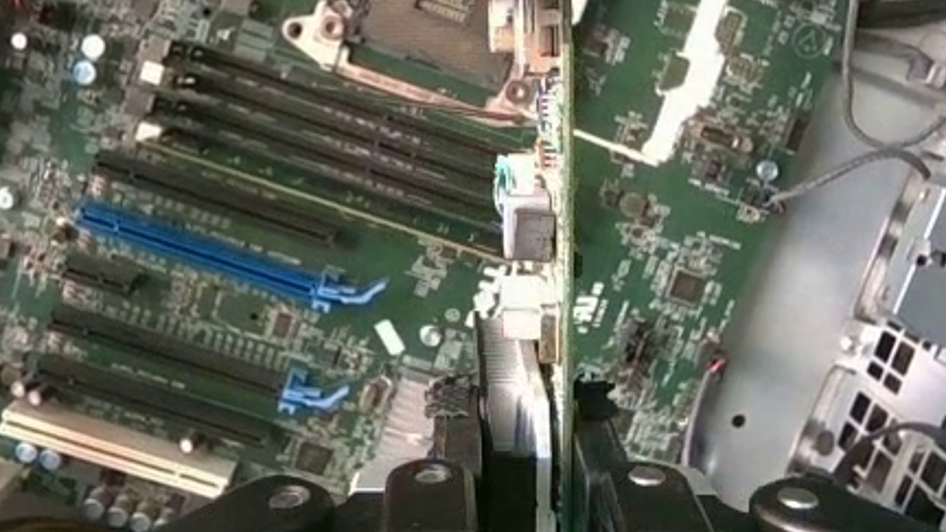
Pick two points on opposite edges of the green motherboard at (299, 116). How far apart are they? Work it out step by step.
Real size ≈ 28.6 cm
Edge pixels: (12, 21), (754, 268)
Size in the image = √((754 − 12)² + (268 − 21)²) = 782 px
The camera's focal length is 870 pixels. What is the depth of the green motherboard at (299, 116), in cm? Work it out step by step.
Depth = focal length × real size ÷ size in the image = 870 × 28.6 ÷ 782 = 31.8 cm
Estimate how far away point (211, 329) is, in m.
0.32
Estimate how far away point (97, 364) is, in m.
0.32
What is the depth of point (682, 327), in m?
0.33
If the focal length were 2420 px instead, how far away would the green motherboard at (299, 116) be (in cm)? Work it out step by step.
Depth = focal length × real size ÷ size in the image = 2420 × 28.6 ÷ 782 = 88.5 cm
